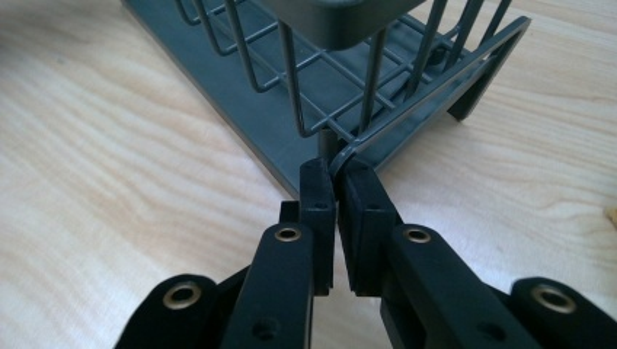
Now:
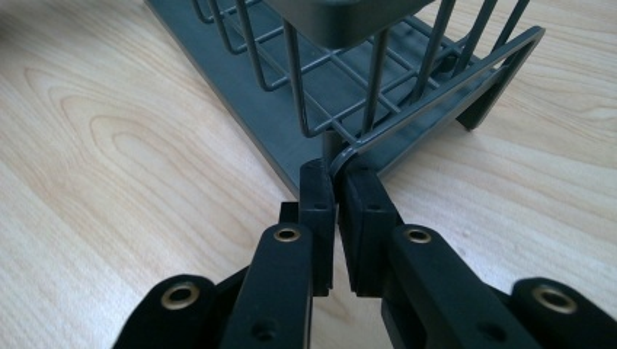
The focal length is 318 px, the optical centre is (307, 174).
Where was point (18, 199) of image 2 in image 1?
out of view
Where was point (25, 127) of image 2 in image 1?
out of view
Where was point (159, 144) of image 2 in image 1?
[37, 287]
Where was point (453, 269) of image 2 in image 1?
on the gripper
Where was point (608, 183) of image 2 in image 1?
hidden
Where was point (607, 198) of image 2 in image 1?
hidden
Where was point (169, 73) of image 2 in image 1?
[58, 178]
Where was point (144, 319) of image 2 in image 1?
on the gripper
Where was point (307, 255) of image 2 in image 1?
on the gripper
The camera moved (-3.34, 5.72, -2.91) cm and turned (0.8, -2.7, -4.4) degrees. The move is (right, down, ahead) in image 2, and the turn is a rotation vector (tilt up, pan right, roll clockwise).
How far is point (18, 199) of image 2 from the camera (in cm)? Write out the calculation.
Match in image 1: out of view, so can't triangulate
Depth ≈ 15.8 cm
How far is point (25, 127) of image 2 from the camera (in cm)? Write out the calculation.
Match in image 1: out of view, so can't triangulate
Depth ≈ 18.1 cm
